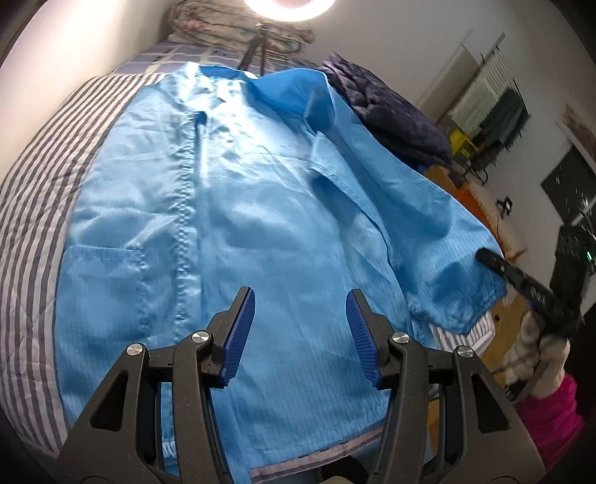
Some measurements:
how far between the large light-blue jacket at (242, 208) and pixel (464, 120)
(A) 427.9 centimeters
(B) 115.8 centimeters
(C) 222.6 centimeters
(C) 222.6 centimeters
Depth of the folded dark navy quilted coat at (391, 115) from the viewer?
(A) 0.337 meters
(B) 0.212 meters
(A) 0.337 meters
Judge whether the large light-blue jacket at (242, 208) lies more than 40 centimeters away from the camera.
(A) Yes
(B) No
(B) No
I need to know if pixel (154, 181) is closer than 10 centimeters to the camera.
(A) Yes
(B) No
(B) No
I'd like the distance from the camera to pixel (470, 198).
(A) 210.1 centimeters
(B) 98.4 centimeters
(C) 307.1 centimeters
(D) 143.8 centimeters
(D) 143.8 centimeters
